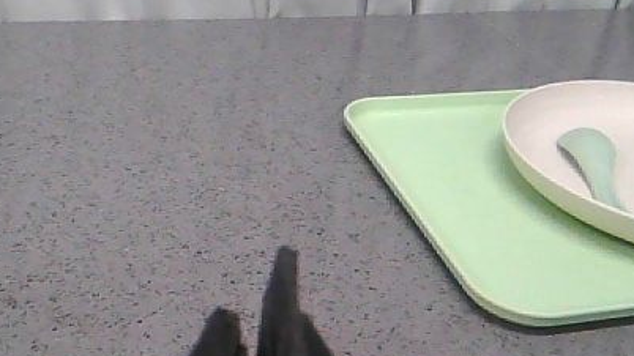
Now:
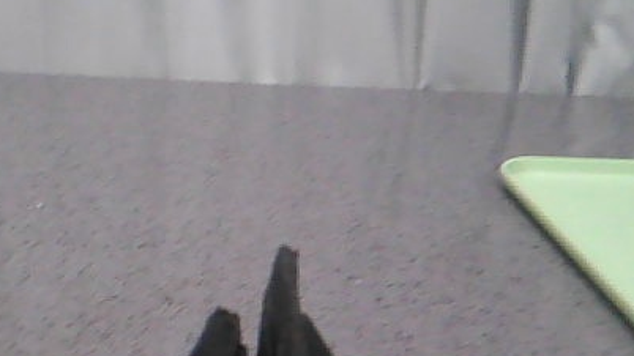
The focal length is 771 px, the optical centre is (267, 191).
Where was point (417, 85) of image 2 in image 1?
[268, 14]
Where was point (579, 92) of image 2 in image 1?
[423, 10]
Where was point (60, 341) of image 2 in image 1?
out of view
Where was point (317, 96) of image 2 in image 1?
[168, 32]
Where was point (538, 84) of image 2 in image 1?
[385, 4]
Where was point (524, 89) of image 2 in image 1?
[371, 10]
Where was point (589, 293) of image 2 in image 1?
[418, 245]
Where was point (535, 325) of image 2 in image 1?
[368, 286]
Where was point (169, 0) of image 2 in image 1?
out of view
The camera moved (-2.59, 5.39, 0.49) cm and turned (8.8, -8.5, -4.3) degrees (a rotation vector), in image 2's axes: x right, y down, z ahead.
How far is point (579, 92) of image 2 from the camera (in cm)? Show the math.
In image 1: (423, 10)
Lens distortion: small
Without the rotation = (423, 10) rotated by (-8.8, 8.5, 4.3) degrees = (551, 143)
Disparity in y = 143 - 92 = 51 px
Pixels from centre = 143 - 191 = -48 px
Depth = (focal length * move down - pixels from centre * move ahead) / disparity = (771 * 5.39 - (-48) * 0.49) / 51 = (4155.69 - (-23.52)) / 51 = 4179.21 / 51 = 81.9 cm
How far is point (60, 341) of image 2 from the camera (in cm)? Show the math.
In image 1: out of view, so can't triangulate
Depth ~ 36.2 cm
